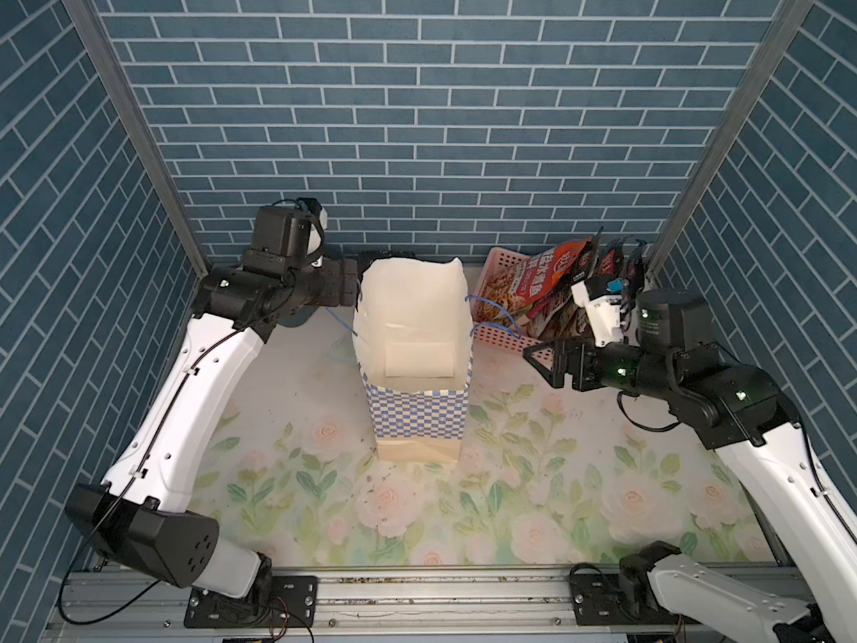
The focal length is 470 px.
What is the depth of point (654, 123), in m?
0.98
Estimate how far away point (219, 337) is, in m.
0.46
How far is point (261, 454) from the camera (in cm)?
91.2
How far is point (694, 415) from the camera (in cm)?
46.5
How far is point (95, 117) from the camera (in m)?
0.85
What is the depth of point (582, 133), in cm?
99.9
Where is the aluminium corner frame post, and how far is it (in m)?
(127, 103), 0.907 m
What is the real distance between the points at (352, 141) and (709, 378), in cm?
80.4
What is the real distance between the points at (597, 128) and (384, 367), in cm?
67.8
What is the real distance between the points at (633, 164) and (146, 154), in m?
1.05
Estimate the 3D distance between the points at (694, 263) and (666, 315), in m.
0.74
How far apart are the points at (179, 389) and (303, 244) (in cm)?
21.4
